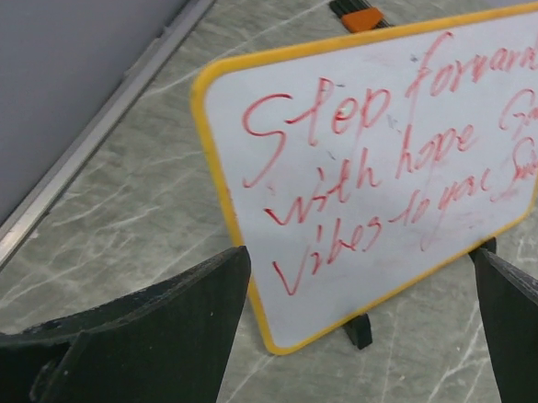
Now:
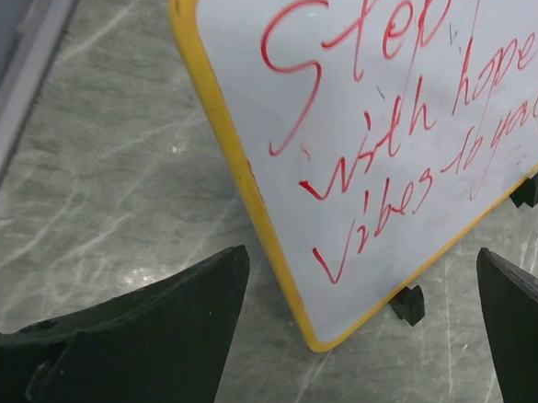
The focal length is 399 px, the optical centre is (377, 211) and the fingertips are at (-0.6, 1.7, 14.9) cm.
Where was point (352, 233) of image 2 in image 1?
[307, 257]
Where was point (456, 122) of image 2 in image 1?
[401, 184]
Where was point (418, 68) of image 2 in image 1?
[363, 142]
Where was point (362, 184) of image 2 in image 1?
[316, 219]
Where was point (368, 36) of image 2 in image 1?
[321, 118]
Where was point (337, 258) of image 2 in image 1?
[293, 274]
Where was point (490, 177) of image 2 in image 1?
[442, 234]
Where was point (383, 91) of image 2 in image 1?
[333, 155]
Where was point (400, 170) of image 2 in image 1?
[350, 214]
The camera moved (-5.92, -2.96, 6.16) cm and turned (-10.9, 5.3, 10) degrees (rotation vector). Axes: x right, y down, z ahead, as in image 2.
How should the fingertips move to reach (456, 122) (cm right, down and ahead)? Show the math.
In image 1: (401, 184)
Lens distortion: small
Corrected for the turn = (401, 184) rotated by (10.9, -5.3, -10) degrees = (352, 106)
Parallax in x = 352 − 456 = -104 px
Pixels from centre = 352 − 377 = -25 px
Depth = (focal length × move right − pixels from centre × move ahead) ÷ parallax = (399 × (-5.92) − (-25) × 6.16) ÷ (-104) = (-2362.08 − (-154)) ÷ (-104) = -2208.08 ÷ (-104) = 21.2 cm
Right of the camera = (x − centre x) × depth ÷ focal length = (456 − 377) × 21.2 ÷ 399 = 4.2 cm
Down from the camera = (y − centre y) × depth ÷ focal length = (122 − 211) × 21.2 ÷ 399 = -4.7 cm
From the fingertips = (right, down, depth) − fingertips = (4.2, -4.7, 21.2) − (-0.6, 1.7, 14.9) = (4.8, -6.4, 6.3) cm
Between the fingers? no
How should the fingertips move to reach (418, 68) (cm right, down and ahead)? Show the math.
In image 1: (363, 142)
Lens distortion: small
Corrected for the turn = (363, 142) rotated by (10.9, -5.3, -10) degrees = (305, 67)
Parallax in x = 305 − 418 = -113 px
Pixels from centre = 305 − 377 = -72 px
Depth = (focal length × move right − pixels from centre × move ahead) ÷ parallax = (399 × (-5.92) − (-72) × 6.16) ÷ (-113) = (-2362.08 − (-443.52)) ÷ (-113) = -1918.56 ÷ (-113) = 17.0 cm
Right of the camera = (x − centre x) × depth ÷ focal length = (418 − 377) × 17.0 ÷ 399 = 1.7 cm
Down from the camera = (y − centre y) × depth ÷ focal length = (68 − 211) × 17.0 ÷ 399 = -6.1 cm
From the fingertips = (right, down, depth) − fingertips = (1.7, -6.1, 17.0) − (-0.6, 1.7, 14.9) = (2.3, -7.8, 2.1) cm
Between the fingers? no
